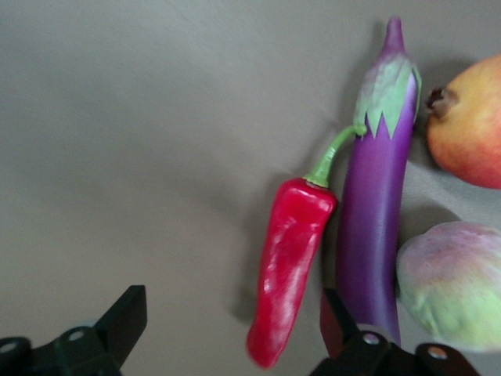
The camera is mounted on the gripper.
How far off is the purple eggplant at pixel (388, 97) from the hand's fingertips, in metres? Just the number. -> 0.151
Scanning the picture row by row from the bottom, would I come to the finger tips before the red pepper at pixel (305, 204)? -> yes
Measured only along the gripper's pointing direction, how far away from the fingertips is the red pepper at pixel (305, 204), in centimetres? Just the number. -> 4.3
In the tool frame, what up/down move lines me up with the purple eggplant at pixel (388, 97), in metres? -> up by 0.117
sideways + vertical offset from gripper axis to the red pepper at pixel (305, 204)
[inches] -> right by 1.8, then up by 2.0
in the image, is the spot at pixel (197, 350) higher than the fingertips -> no
